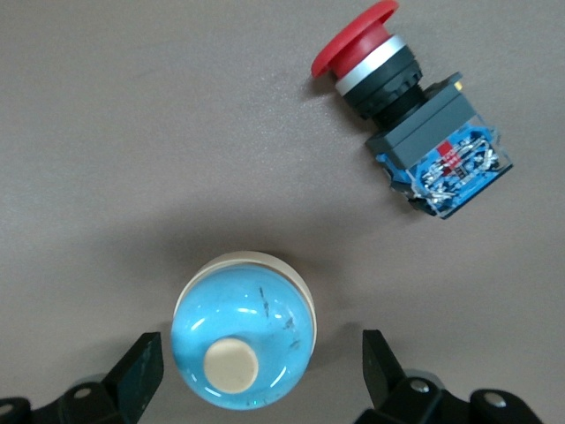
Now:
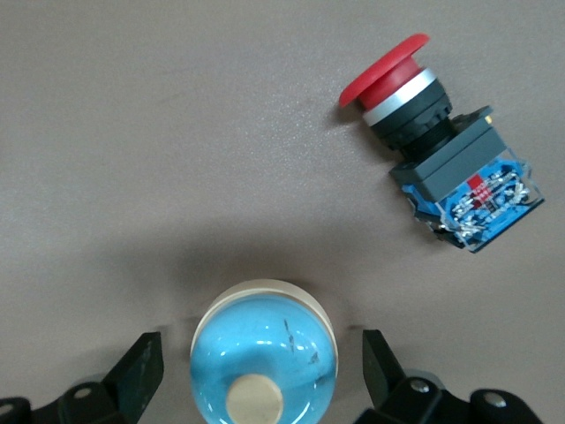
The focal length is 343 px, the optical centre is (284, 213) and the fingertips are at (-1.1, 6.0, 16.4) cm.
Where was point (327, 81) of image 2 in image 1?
[301, 53]
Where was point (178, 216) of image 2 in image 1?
[158, 191]
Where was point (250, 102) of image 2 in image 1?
[225, 76]
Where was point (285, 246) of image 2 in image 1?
[264, 218]
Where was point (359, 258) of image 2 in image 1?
[338, 229]
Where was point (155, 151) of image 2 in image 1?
[133, 127]
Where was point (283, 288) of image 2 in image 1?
[262, 259]
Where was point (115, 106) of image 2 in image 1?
[91, 82]
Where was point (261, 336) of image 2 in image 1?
[237, 303]
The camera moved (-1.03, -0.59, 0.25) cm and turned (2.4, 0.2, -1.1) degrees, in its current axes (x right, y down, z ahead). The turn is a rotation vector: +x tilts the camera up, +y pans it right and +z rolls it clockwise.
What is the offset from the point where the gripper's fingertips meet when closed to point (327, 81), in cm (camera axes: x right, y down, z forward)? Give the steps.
Match in image 1: (301, 53)
Lens distortion: small
Corrected for the turn = (301, 53) rotated by (-2.4, -0.2, 1.1) degrees = (302, 71)
Parallax in x = 302 - 327 = -25 px
Pixels from centre = 302 - 284 = 18 px
Depth = (focal length * move right - pixels from centre * move ahead) / parallax = (343 * (-1.03) - 18 * 0.25) / (-25) = (-353.29 - 4.5) / (-25) = -357.79 / (-25) = 14.3 cm
Right of the camera = (x - centre x) * depth / focal length = (327 - 284) * 14.3 / 343 = 1.8 cm
Down from the camera = (y - centre y) * depth / focal length = (81 - 213) * 14.3 / 343 = -5.5 cm
From the fingertips = (right, down, depth) - fingertips = (1.8, -5.5, 14.3) - (-1.1, 6.0, 16.4) = (2.9, -11.5, -2.1) cm
Between the fingers? no
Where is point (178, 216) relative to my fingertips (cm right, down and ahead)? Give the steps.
Match in image 1: (158, 191)
Lens distortion: small
Corrected for the turn = (158, 191) rotated by (-2.4, -0.2, 1.1) degrees = (157, 203)
Parallax in x = 157 - 178 = -21 px
Pixels from centre = 157 - 284 = -127 px
Depth = (focal length * move right - pixels from centre * move ahead) / parallax = (343 * (-1.03) - (-127) * 0.25) / (-21) = (-353.29 - (-31.75)) / (-21) = -321.54 / (-21) = 15.3 cm
Right of the camera = (x - centre x) * depth / focal length = (178 - 284) * 15.3 / 343 = -4.7 cm
Down from the camera = (y - centre y) * depth / focal length = (216 - 213) * 15.3 / 343 = 0.1 cm
From the fingertips = (right, down, depth) - fingertips = (-4.7, 0.1, 15.3) - (-1.1, 6.0, 16.4) = (-3.6, -5.9, -1.1) cm
Between the fingers? no
